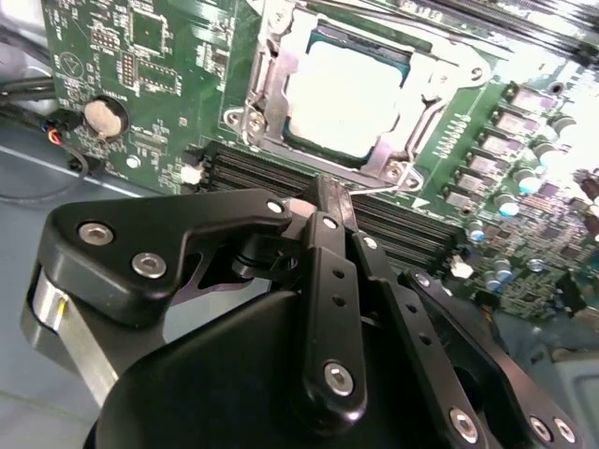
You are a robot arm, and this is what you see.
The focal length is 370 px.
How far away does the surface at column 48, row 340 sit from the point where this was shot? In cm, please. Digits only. 8.0
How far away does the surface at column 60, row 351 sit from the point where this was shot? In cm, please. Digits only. 8.0
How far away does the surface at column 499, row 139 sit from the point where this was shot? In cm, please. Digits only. 15.7
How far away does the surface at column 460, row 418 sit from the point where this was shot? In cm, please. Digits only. 6.7
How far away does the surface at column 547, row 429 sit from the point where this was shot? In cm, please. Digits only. 8.1
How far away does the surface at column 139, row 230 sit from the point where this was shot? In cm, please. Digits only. 8.1
